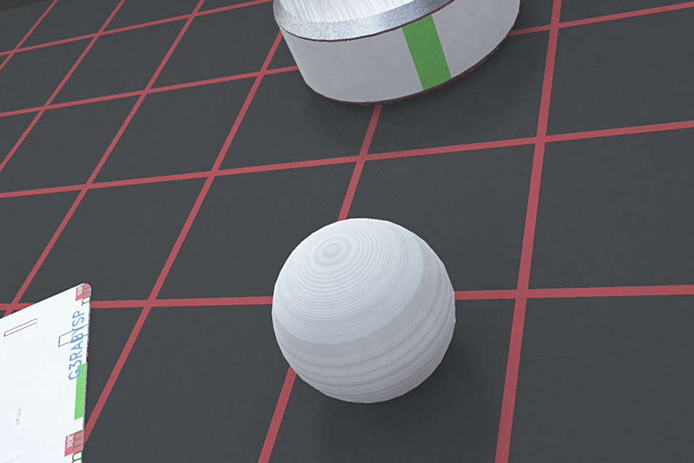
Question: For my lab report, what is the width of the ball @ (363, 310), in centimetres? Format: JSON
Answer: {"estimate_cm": 4.1}

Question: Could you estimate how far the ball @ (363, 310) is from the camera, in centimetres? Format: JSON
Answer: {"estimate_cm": 16.6}

